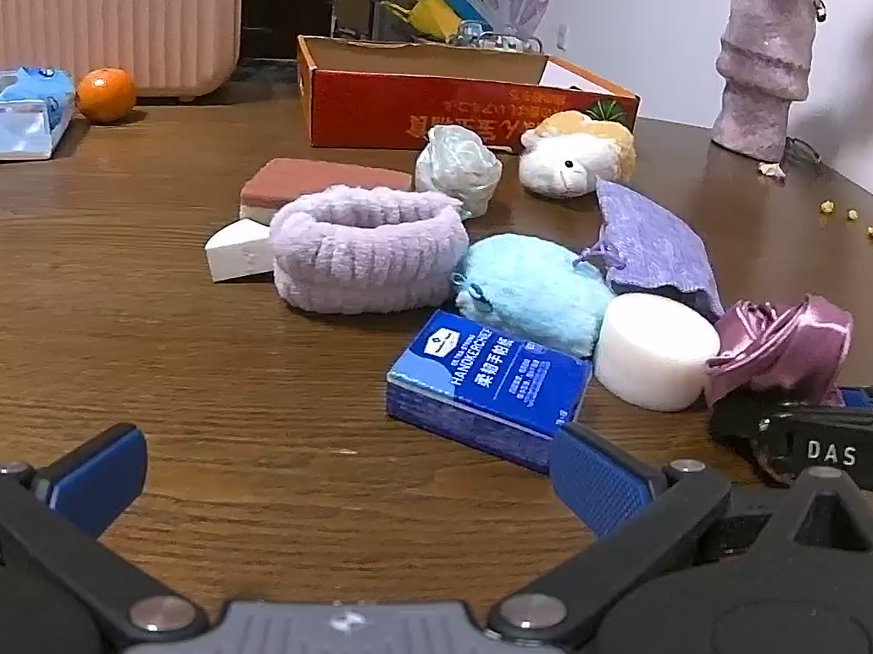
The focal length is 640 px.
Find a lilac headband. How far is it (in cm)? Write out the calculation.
Location: (367, 251)
Endpoints: (271, 250), (466, 250)
Span in the image = 466 - 271 = 195 px
Physical span: about 9.6 cm
Distance = focal length * physical span / span in the image = 640 * 9.6 / 195 = 31.5 cm
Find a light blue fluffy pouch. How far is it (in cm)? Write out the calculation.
Location: (532, 285)
Endpoints: (462, 262), (603, 316)
Span in the image = sqrt((603 - 462)^2 + (316 - 262)^2) = 151 px
Physical span: about 7.6 cm
Distance = focal length * physical span / span in the image = 640 * 7.6 / 151 = 32.2 cm
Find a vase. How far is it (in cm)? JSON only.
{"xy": [769, 73], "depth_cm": 64.9}
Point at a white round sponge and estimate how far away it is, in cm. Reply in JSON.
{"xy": [655, 352], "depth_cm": 25.7}
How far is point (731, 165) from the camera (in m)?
0.663
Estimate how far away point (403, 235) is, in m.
0.297
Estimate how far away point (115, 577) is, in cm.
6.5
